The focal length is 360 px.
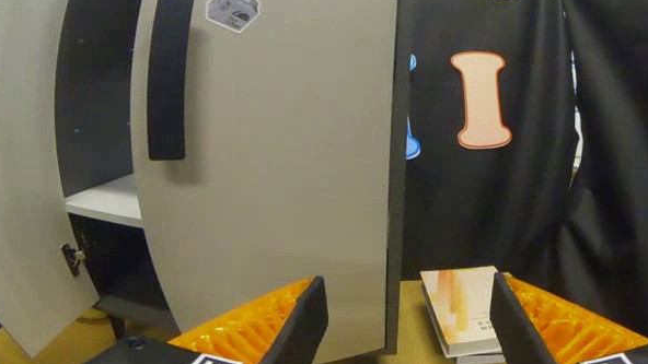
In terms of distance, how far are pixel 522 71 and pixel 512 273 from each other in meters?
0.714

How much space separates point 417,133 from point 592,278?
0.724 metres

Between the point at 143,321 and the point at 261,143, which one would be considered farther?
the point at 143,321

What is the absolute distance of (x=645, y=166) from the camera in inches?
23.17

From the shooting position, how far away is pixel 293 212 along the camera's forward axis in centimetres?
33.2

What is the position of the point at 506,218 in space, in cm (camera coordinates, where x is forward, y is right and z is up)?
(90.2, 51.5, -13.3)

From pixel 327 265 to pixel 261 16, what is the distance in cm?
27.9

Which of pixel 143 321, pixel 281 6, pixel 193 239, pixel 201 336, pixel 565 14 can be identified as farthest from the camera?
pixel 565 14

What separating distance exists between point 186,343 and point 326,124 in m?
0.252

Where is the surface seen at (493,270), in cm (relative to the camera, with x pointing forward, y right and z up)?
(69.1, 36.1, -23.8)

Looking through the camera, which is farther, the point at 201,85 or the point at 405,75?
the point at 405,75

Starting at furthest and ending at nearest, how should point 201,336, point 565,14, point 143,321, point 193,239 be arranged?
point 565,14 → point 143,321 → point 193,239 → point 201,336

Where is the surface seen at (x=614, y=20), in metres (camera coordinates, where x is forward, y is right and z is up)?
(0.581, 0.748, 0.472)

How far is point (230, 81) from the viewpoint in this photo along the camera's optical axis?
28.1 centimetres

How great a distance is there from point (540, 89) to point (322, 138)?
86.3cm

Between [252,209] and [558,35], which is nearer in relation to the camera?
[252,209]

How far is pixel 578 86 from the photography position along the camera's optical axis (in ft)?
2.637

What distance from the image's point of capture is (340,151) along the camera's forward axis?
32.6cm

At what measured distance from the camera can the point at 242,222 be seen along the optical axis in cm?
32.2

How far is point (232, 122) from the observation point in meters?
0.293

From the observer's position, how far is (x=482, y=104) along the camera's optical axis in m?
0.844

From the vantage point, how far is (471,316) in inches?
21.26

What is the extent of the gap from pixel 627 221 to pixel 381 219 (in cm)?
77.4
